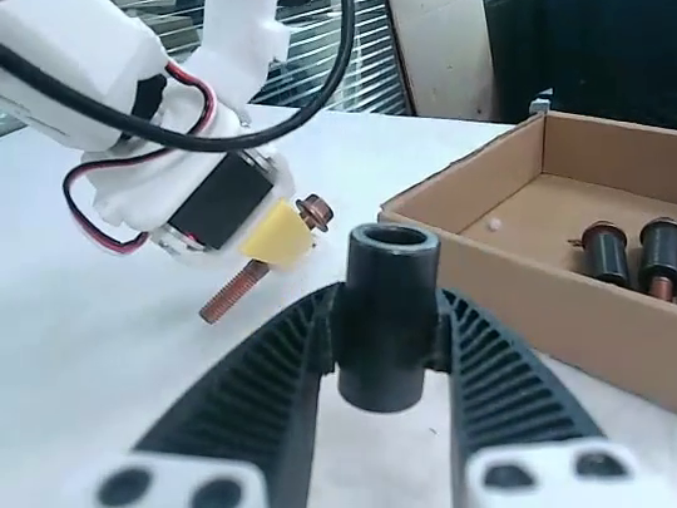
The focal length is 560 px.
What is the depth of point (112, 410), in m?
0.25
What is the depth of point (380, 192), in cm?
43.0
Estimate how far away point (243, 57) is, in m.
0.25
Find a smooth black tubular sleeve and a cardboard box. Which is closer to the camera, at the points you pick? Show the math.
Smooth black tubular sleeve: pixel (391, 267), depth ~ 11.6 cm
Cardboard box: pixel (589, 305), depth ~ 23.1 cm
Depths: 11.6 < 23.1
Answer: smooth black tubular sleeve
